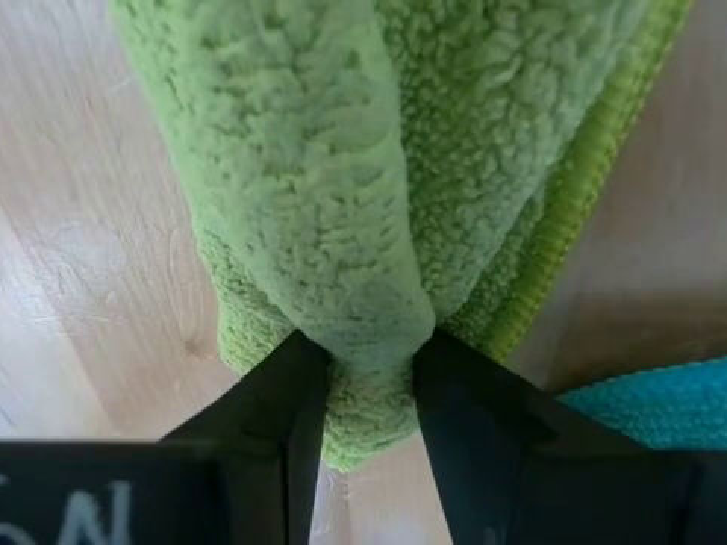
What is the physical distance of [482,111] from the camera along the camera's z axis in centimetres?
6.5

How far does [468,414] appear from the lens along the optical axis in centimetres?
7.7

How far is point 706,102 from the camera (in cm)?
6.7

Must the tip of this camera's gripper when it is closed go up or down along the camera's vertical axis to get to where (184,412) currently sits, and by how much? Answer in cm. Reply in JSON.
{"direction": "down", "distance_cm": 2.4}

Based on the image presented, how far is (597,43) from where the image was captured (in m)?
0.059

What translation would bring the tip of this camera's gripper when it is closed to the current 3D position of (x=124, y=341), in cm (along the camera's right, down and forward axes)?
(-6.9, 0.1, 2.4)

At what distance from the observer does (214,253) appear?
3.62 inches

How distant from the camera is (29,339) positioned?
147mm

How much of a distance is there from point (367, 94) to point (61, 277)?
104 mm

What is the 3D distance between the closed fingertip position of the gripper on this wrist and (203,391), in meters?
0.055

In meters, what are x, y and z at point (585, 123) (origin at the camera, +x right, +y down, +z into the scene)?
(0.030, -0.020, 0.069)

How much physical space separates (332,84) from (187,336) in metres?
0.085

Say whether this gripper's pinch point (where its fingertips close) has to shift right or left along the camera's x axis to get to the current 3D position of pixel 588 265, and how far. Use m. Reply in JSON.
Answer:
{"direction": "right", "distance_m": 0.035}

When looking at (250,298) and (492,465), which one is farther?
(250,298)

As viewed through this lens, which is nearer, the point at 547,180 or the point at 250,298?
the point at 547,180

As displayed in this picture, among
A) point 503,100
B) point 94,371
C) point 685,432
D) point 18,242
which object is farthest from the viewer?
point 94,371

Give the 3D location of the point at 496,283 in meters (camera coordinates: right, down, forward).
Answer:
(0.023, 0.002, 0.087)

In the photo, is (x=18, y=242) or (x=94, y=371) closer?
(x=18, y=242)

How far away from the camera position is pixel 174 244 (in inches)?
4.15

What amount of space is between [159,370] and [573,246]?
111 mm

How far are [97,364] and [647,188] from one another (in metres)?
0.146

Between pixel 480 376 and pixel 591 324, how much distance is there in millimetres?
24

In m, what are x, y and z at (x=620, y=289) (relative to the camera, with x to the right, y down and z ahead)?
(0.043, 0.003, 0.086)

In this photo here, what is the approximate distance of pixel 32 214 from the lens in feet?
0.371

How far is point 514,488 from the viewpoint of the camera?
64 mm

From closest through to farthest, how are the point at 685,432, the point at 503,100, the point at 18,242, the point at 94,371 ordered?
1. the point at 503,100
2. the point at 685,432
3. the point at 18,242
4. the point at 94,371

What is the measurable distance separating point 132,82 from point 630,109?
79 mm
